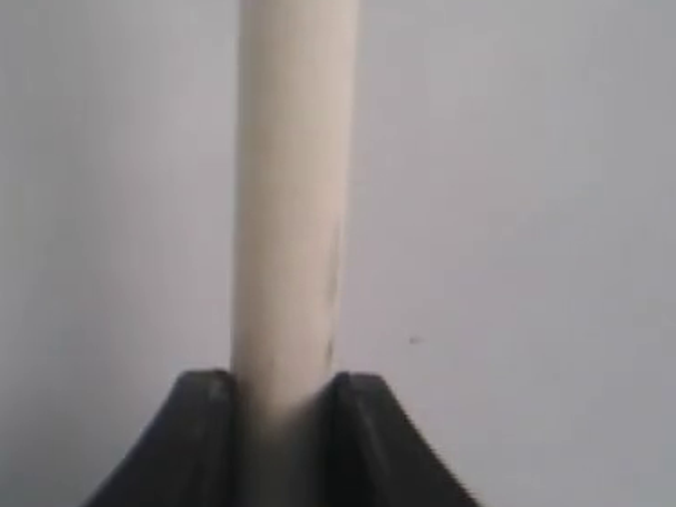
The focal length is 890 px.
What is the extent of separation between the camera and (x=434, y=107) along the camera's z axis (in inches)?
5.72

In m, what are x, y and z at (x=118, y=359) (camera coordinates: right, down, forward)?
(-0.039, 0.019, 0.158)

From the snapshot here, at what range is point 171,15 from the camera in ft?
0.463

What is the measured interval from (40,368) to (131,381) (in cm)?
1.6

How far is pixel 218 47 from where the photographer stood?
14.2 centimetres

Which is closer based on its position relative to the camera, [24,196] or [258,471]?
[258,471]

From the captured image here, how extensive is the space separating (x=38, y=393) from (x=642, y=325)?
106 mm

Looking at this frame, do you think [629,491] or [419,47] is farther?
[629,491]

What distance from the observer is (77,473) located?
16.4cm

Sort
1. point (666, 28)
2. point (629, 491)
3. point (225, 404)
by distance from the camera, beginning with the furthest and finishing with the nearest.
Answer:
point (629, 491) > point (666, 28) > point (225, 404)

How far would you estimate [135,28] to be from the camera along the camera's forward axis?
0.465ft

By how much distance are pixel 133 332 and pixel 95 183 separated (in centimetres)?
2.7

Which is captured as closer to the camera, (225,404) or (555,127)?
(225,404)

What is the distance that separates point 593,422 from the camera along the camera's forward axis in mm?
160

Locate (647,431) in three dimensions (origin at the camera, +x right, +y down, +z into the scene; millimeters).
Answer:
(53, 30, 160)

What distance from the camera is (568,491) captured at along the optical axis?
0.537ft

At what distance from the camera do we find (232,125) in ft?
0.476

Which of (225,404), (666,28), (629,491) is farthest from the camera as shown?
(629,491)

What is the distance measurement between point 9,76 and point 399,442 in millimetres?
91

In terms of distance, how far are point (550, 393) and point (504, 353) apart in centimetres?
1.1

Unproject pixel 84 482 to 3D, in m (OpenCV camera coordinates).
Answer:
(-0.047, 0.042, 0.165)

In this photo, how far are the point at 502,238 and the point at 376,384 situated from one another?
0.047 m

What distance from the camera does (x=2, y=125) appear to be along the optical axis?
0.146 m
